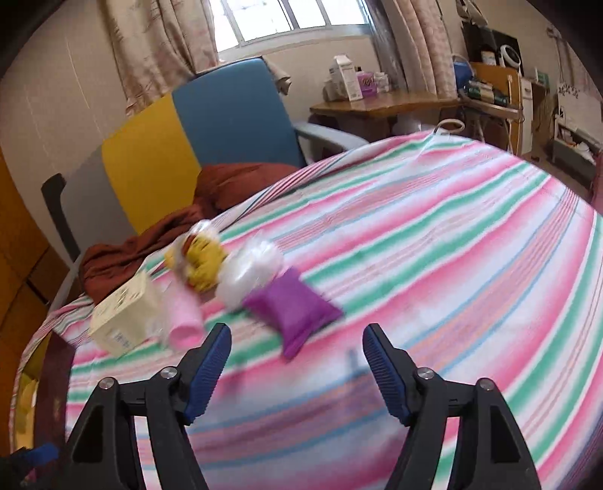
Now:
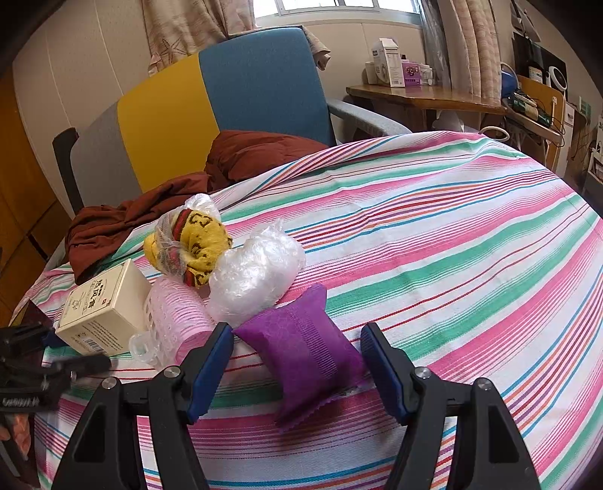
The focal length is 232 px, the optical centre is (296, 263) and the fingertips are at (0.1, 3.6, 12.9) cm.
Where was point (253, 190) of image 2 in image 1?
[241, 214]
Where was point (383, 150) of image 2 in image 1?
[341, 165]
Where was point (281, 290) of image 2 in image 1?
[269, 278]
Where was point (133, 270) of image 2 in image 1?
[151, 283]
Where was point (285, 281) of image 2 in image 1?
[269, 273]
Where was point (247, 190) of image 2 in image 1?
[236, 215]
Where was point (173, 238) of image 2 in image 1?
[181, 257]
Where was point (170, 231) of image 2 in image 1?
[180, 252]
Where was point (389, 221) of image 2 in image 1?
[348, 219]
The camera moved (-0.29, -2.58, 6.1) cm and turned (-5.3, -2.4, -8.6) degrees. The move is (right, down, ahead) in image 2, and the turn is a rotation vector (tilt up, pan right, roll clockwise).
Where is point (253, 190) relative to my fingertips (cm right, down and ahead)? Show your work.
Same point in image 1: (241, 214)
Lens distortion: small
With the camera's turn undone = (241, 214) rotated by (5.3, 2.4, 8.6) degrees = (260, 184)
Shift in x = 260 - 253 = 7 px, too small to triangulate
Depth by eye ≈ 24.9 cm
Right of the camera ≈ -4.8 cm
Down from the camera ≈ -8.1 cm
Offset = (right, down, depth) - fingertips = (-4.8, -8.1, 24.9) - (0.1, 3.6, 12.9) = (-4.9, -11.7, 12.0) cm
Is that point where the fingertips would close? no
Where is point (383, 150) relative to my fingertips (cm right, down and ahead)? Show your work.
Same point in image 1: (341, 165)
Lens distortion: too large to triangulate
Depth by eye ≈ 25.2 cm
Right of the camera ≈ 11.0 cm
Down from the camera ≈ -14.2 cm
Offset = (right, down, depth) - fingertips = (11.0, -14.2, 25.2) - (0.1, 3.6, 12.9) = (10.9, -17.8, 12.3) cm
Is that point where the fingertips would close? no
